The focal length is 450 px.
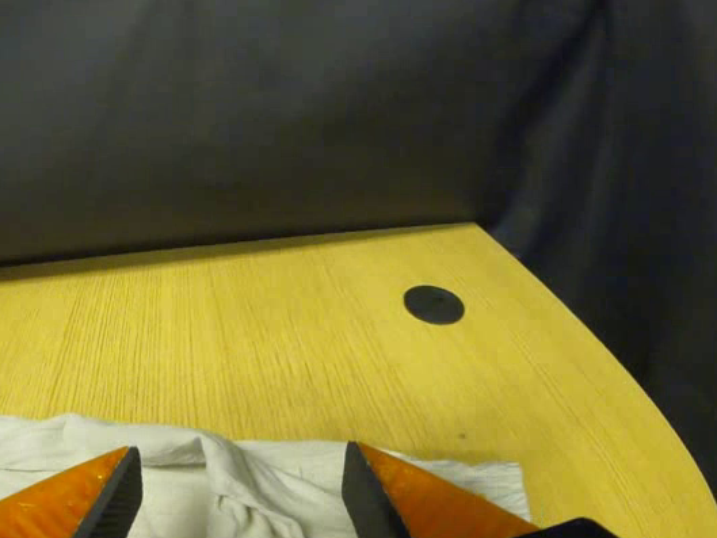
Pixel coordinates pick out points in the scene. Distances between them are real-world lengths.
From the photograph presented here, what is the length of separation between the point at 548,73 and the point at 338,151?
28.8cm

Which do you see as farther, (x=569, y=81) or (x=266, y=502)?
(x=569, y=81)

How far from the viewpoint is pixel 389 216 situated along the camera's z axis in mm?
480

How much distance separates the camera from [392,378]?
313 millimetres

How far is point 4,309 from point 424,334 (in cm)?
38.4

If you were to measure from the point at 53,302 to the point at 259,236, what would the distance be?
0.724 ft

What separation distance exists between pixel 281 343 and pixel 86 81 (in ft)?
0.948

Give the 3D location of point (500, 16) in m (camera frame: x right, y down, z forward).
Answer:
(0.173, -0.292, 0.371)

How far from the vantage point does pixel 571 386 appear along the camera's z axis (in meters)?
0.324

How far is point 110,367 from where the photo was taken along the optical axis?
0.276 metres

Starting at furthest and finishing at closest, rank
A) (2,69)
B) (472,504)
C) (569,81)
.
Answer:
(569,81) → (2,69) → (472,504)

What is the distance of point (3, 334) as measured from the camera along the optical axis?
0.276 meters

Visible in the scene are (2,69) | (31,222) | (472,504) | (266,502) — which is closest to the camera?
(472,504)

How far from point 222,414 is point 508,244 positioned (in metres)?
0.453

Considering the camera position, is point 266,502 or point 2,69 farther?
point 2,69

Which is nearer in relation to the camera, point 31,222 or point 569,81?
point 31,222

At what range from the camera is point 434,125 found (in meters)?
0.420

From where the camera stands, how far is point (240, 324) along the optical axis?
1.130 feet

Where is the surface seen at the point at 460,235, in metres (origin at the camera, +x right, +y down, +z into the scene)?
(0.126, -0.046, 0.522)

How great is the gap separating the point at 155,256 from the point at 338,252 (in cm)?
19.1

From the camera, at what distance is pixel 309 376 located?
305mm

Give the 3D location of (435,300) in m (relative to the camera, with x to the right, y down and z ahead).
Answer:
(0.074, 0.032, 0.407)

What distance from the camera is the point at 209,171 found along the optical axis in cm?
36.1
